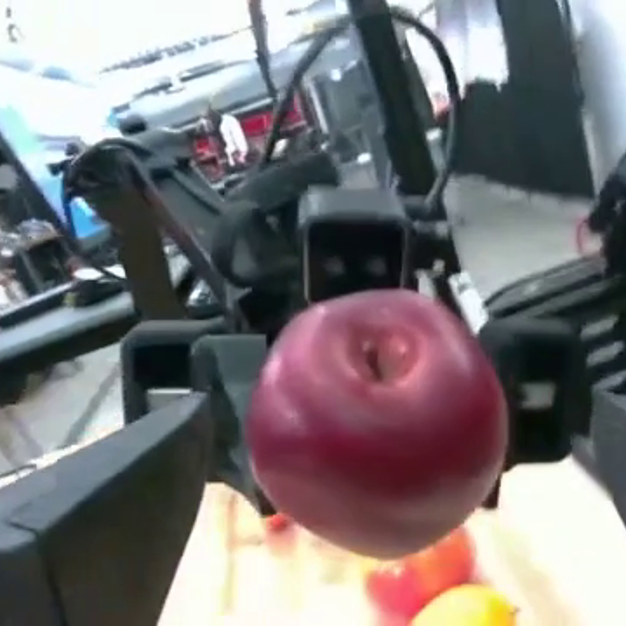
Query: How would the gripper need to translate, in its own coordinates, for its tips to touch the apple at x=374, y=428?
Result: 0.6 centimetres left, 1.1 centimetres down, 1.4 centimetres forward.
